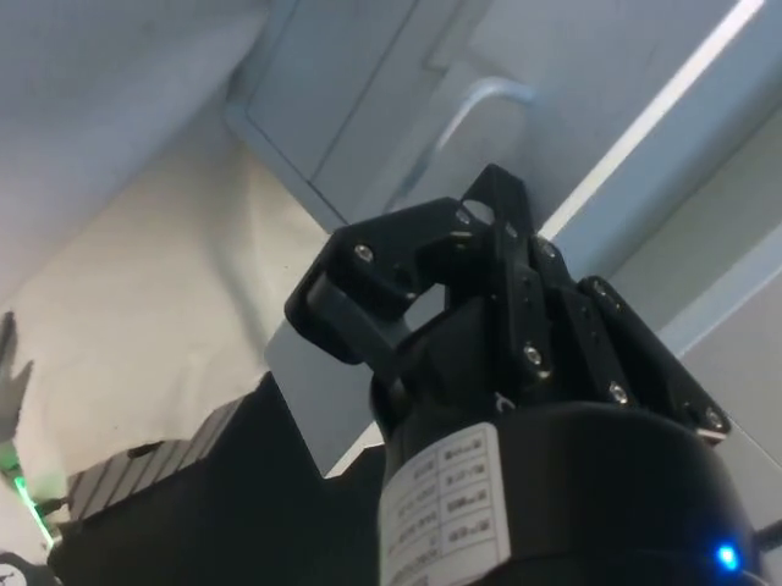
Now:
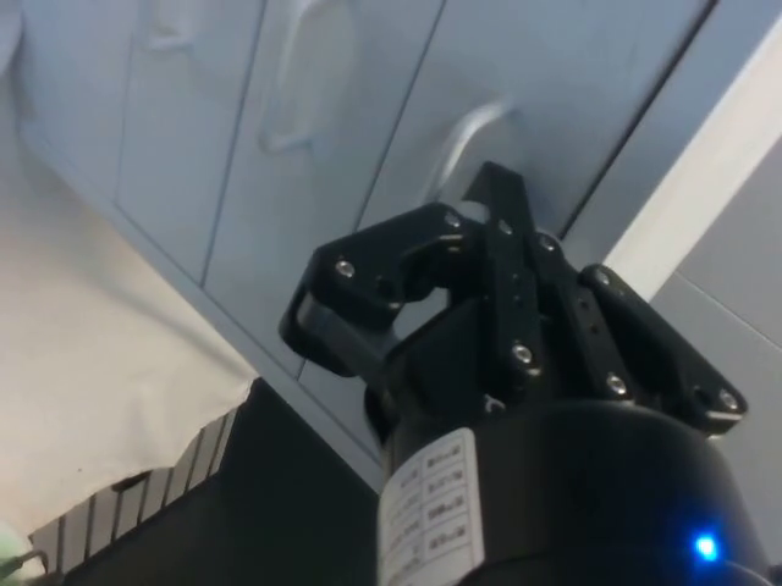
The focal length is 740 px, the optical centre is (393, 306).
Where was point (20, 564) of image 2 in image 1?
[59, 506]
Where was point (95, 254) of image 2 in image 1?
[222, 227]
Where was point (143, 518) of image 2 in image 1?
[136, 490]
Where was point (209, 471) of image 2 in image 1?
[199, 456]
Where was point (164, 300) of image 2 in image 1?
[246, 280]
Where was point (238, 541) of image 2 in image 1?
[219, 526]
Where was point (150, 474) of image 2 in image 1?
[161, 446]
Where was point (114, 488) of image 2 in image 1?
[129, 454]
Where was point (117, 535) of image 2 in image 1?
[110, 503]
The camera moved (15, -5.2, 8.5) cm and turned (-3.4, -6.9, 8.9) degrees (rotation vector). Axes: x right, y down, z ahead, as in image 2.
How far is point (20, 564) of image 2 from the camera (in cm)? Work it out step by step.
Same point in image 1: (59, 506)
Lens distortion: small
With the camera's turn undone = (59, 506) rotated by (3.4, 6.9, -8.9) degrees = (194, 492)
Parallax in x = 194 - 20 = 174 px
Pixels from centre = 194 - 393 = -199 px
Depth = (focal length × move right - pixels from centre × move ahead) / parallax = (740 × 15 - (-199) × 8.5) / 174 = (11100 - (-1691.5)) / 174 = 12791.5 / 174 = 73.5 cm
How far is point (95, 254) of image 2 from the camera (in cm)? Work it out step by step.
Same point in image 1: (222, 227)
Lens distortion: small
With the camera's turn undone = (222, 227) rotated by (3.4, 6.9, -8.9) degrees = (299, 205)
Parallax in x = 299 - 95 = 204 px
Pixels from centre = 299 - 393 = -94 px
Depth = (focal length × move right - pixels from centre × move ahead) / parallax = (740 × 15 - (-94) × 8.5) / 204 = (11100 - (-799)) / 204 = 11899 / 204 = 58.3 cm
